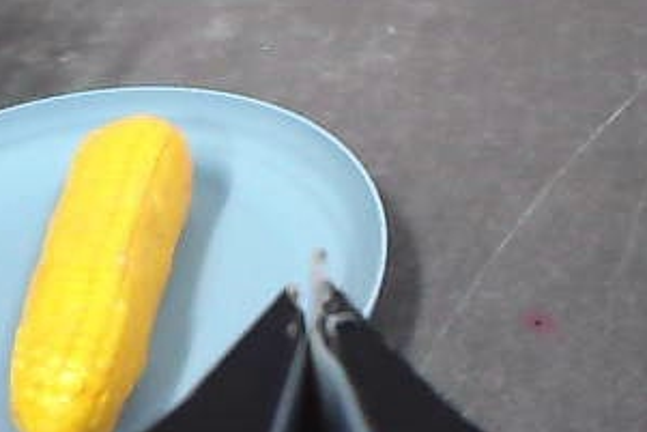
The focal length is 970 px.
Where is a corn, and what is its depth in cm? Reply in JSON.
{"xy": [95, 289], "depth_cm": 26.9}
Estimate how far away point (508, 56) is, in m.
0.44
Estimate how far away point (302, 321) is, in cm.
11.5
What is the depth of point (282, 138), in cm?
36.3
